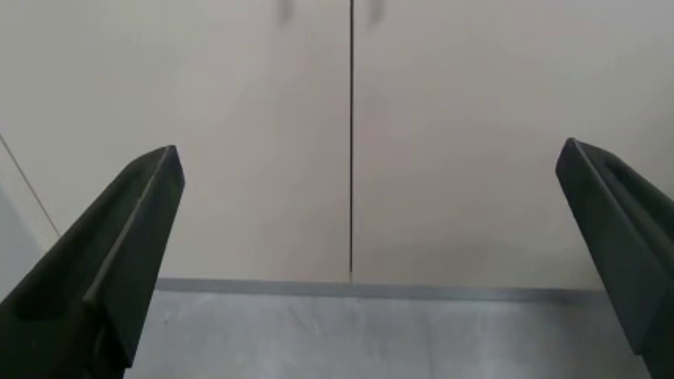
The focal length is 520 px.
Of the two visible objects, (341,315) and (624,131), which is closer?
(624,131)

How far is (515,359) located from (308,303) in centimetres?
35.4

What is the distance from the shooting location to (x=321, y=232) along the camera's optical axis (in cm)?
69.8

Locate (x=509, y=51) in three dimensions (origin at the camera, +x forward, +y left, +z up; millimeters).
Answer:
(484, -164, 132)

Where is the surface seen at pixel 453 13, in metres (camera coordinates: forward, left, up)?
(0.459, -0.106, 0.160)

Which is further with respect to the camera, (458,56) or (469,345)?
(469,345)

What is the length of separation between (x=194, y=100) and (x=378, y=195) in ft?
0.807

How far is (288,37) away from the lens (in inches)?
19.13

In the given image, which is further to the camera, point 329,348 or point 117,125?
point 329,348

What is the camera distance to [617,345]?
2.695ft

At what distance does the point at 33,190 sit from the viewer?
67.0 cm

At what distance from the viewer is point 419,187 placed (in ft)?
2.042

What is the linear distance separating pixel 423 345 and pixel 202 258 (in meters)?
0.384

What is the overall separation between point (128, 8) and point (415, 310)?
2.152 feet

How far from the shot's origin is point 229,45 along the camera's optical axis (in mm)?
495

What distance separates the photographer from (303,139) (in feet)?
1.896

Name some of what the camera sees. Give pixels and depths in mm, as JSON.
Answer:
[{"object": "cabinet doors", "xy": [352, 81], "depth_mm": 523}]

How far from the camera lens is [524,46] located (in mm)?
479
